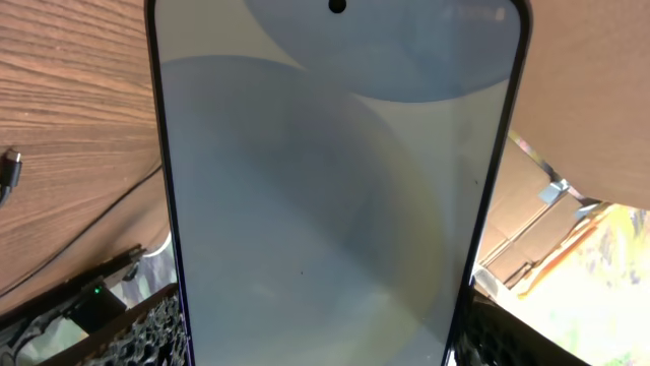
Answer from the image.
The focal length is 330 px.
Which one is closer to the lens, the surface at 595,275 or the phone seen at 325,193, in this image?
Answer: Weighing the surface at 595,275 against the phone seen at 325,193 for camera distance, the nearer is the phone seen at 325,193.
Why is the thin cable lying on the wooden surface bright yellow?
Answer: It's actually black
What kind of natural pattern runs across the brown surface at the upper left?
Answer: Woodgrain
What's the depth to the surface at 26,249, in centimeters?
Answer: The surface at 26,249 has a depth from the camera of 35.0 cm.
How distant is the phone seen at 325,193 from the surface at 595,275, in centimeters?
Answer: Straight-line distance, the surface at 595,275 to the phone seen at 325,193: 123.3 cm.
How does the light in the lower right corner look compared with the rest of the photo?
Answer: Very bright and washed out
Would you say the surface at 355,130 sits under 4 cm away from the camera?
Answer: no
